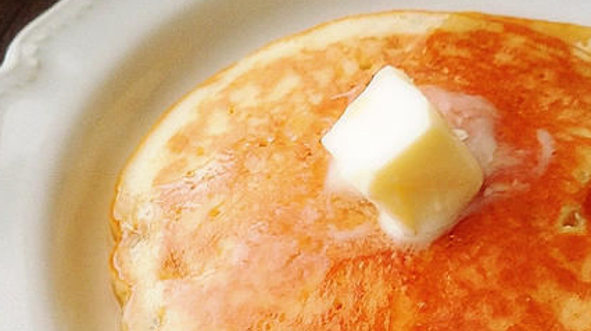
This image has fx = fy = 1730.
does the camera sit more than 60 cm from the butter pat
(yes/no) no
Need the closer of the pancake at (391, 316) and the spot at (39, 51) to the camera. the pancake at (391, 316)
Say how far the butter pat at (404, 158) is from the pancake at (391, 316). 3.0 cm
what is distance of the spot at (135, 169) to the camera 37.0 cm
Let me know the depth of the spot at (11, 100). 37.9 cm
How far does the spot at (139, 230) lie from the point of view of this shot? 35.8 cm
